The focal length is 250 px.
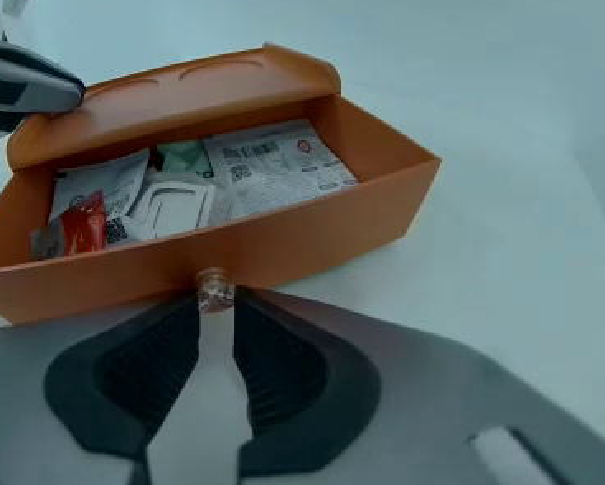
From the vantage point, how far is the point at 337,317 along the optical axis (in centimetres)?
9.2

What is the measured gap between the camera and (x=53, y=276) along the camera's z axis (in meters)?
0.080

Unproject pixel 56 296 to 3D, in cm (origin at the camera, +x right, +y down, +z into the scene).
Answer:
(-11.4, 3.6, 8.7)

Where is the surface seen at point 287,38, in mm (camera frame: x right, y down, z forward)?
(-4, -352, 350)

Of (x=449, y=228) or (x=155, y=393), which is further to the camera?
(x=449, y=228)

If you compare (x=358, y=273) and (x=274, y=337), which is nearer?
(x=274, y=337)

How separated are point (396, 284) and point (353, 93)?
0.299m

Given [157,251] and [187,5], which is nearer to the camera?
[157,251]

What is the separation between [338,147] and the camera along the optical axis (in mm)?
180

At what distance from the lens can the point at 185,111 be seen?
130mm

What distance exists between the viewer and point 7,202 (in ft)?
0.281

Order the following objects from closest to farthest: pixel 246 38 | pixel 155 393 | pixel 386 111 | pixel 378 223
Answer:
pixel 155 393
pixel 378 223
pixel 386 111
pixel 246 38

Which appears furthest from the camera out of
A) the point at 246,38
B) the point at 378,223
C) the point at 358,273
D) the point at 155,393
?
the point at 246,38

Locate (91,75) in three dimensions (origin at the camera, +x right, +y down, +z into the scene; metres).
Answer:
(-1.015, -0.792, 0.736)

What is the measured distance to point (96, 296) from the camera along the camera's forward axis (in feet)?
0.314

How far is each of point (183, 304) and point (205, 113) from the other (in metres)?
0.117

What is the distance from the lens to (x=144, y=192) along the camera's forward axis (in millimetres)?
136

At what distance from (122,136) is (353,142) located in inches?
6.10

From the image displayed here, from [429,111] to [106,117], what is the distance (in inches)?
15.00

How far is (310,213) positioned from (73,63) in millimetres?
1692

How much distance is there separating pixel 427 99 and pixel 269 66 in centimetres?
26.6

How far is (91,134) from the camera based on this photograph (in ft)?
0.343

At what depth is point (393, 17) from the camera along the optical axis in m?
0.269
